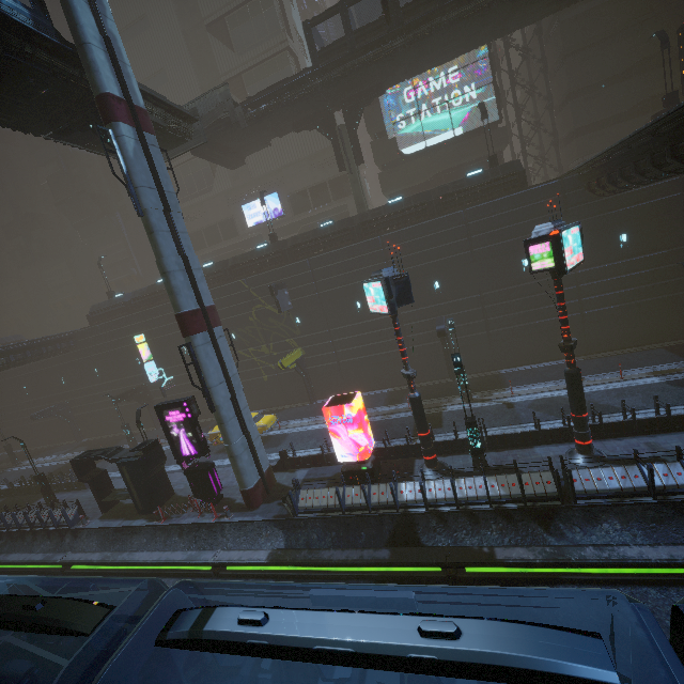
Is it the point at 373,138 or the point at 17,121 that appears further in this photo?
the point at 373,138

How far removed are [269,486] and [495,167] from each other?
24.9 meters

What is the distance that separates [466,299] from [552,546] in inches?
673

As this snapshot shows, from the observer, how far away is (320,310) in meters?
28.5

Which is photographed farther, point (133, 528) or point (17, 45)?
point (133, 528)

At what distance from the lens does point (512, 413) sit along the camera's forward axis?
19.2 metres

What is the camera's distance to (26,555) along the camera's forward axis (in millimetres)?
19516

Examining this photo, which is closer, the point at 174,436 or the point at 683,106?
the point at 683,106

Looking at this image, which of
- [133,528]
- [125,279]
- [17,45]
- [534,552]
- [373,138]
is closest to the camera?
[534,552]

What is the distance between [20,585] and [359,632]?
78.1 ft

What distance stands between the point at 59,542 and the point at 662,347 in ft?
128

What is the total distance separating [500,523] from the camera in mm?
12664

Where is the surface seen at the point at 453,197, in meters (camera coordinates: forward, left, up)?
(24.06, -7.86, 10.19)

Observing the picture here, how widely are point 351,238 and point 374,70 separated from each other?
11.8 meters

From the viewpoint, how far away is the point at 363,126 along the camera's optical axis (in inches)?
2936

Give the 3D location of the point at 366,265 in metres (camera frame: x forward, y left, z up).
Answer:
(26.52, -1.86, 5.92)

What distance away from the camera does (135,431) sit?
122ft

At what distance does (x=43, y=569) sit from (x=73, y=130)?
74.1 ft

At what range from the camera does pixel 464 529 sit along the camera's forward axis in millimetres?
13008

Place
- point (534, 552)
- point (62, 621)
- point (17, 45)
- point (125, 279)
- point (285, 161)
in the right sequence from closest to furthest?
point (62, 621)
point (534, 552)
point (17, 45)
point (285, 161)
point (125, 279)

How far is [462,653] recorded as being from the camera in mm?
4020

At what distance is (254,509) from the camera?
17.1 metres

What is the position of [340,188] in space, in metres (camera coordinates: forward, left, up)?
(40.09, 0.19, 17.98)
